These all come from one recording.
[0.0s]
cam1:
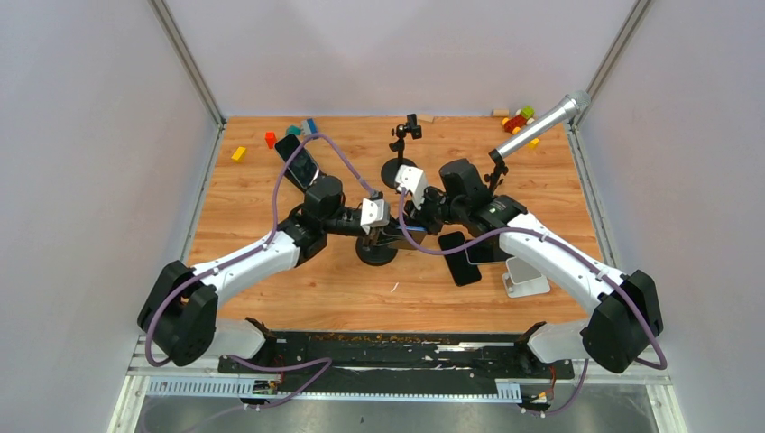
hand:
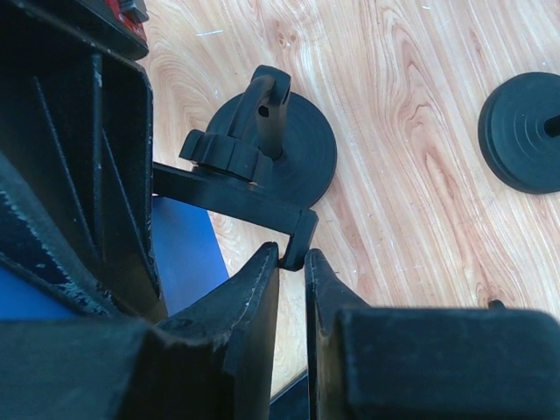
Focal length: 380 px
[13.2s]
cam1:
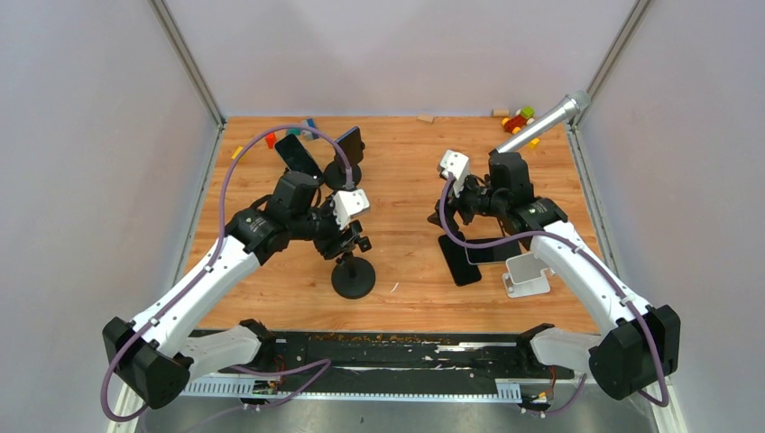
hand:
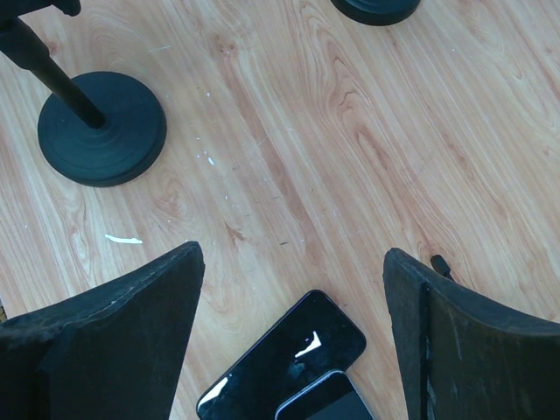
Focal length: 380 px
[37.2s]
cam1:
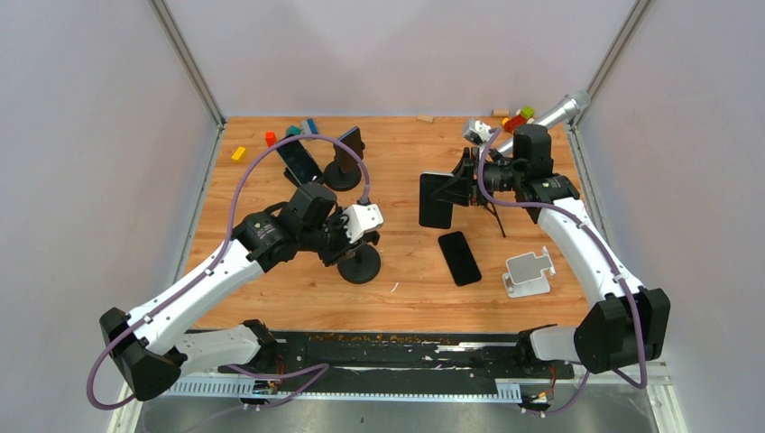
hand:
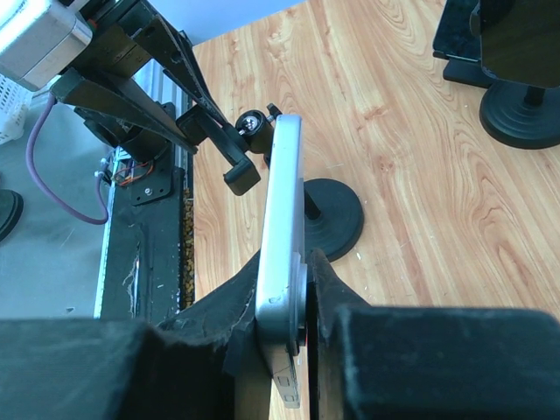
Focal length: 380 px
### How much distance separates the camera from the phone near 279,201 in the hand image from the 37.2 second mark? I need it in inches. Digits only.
3.8

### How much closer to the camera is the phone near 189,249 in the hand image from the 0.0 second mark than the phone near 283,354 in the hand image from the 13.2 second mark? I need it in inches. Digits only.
6.6

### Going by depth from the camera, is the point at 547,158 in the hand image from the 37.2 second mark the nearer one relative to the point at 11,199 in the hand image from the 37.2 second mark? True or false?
true

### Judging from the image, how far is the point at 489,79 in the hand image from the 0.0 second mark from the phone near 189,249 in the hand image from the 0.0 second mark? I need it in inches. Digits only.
12.8

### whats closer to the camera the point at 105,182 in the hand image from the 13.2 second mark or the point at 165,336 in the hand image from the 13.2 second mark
point at 165,336 in the hand image from the 13.2 second mark

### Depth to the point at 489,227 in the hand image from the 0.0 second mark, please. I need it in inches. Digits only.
12.8

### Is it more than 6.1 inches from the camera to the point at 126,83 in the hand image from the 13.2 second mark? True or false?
true

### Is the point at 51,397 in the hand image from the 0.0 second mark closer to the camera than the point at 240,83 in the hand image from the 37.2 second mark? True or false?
true

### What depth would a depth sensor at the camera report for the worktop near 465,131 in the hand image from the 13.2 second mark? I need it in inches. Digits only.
14.9

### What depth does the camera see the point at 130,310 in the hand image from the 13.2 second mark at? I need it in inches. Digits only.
3.7

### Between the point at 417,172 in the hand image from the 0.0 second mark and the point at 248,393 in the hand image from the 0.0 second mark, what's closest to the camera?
point at 248,393 in the hand image from the 0.0 second mark

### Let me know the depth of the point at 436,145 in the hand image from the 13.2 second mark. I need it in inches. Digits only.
14.8

